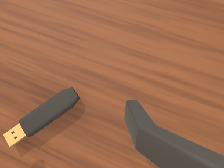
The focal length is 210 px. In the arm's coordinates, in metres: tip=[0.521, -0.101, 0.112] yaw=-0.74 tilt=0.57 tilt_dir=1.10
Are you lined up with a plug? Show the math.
Plug: pixel (42, 115)
Where the gripper would land: (69, 111)
Gap right in the image: about -0.013 m
Gap up in the image: about -0.002 m
Image right, in the arm's axes = (cos(yaw), sin(yaw)) = (cos(-0.74), sin(-0.74)) = (0.738, -0.674)
Image up, in the arm's axes = (-sin(yaw), cos(yaw)) = (0.674, 0.738)
Move = gap right * image right + gap up * image up = -0.013 * (0.738, -0.674) + (-0.002) * (0.674, 0.738) = (-0.011, 0.007) m
Target = tip + move = (0.521, -0.101) + (-0.011, 0.007) = (0.510, -0.094) m
Length of the move = sqrt((-0.011)^2 + 0.007^2) = 0.013 m
Lined up (within 0.02 m)? 0.013 < 0.02, so yes
